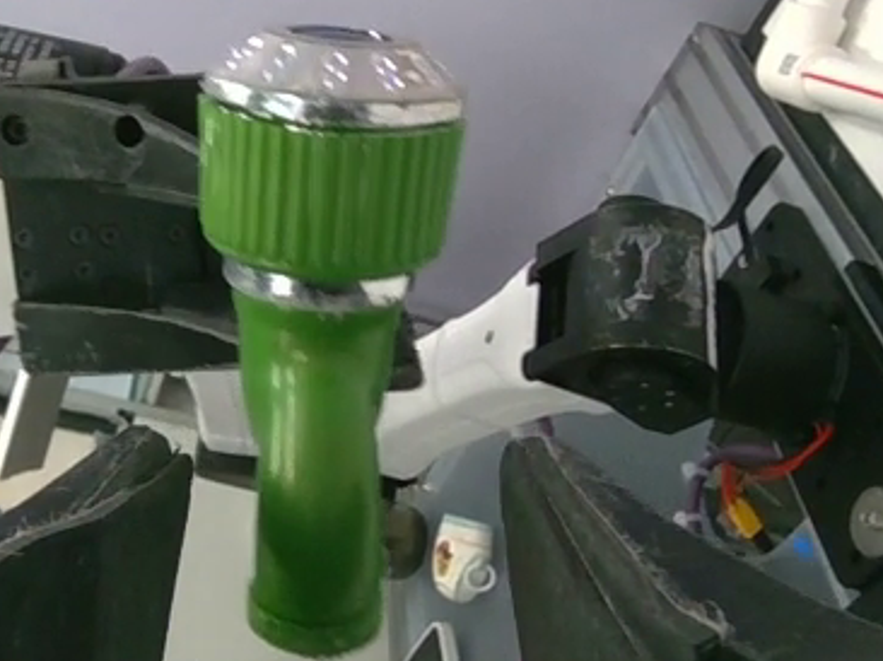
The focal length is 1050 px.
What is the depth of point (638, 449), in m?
0.63
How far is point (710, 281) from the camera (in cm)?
43.4
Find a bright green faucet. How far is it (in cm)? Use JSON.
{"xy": [329, 107], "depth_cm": 13.2}
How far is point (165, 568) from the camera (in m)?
0.13
